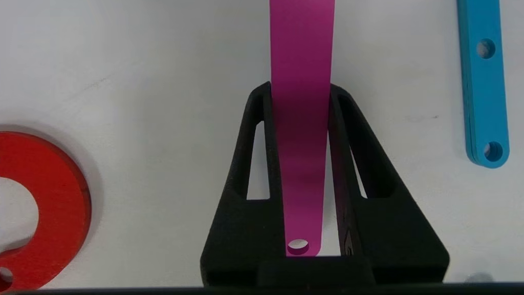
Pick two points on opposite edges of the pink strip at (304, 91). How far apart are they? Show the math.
True size ≈ 2.1 cm
Opposite edges: (271, 91), (330, 91)
Size in the image = 330 - 271 = 59 px
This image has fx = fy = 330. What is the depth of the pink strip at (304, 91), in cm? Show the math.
Distance from the camera = focal length * true size / size in the image = 330 * 2.1 / 59 = 11.7 cm
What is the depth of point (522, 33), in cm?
17.0
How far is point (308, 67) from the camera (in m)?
0.11
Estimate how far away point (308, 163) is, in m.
0.13
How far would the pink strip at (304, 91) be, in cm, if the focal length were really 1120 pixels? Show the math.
Distance from the camera = focal length * true size / size in the image = 1120 * 2.1 / 59 = 39.9 cm
